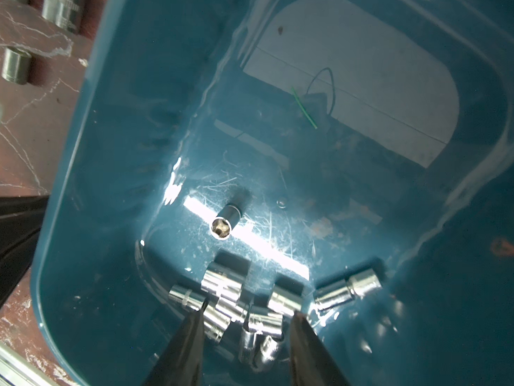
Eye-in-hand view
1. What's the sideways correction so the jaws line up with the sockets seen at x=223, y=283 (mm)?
13 mm left
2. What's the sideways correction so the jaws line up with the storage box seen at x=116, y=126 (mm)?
54 mm left
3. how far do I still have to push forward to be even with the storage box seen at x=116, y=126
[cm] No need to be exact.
Around 4 cm
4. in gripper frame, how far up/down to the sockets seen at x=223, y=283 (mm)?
26 mm down
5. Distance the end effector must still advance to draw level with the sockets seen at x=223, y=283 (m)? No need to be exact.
Around 0.04 m
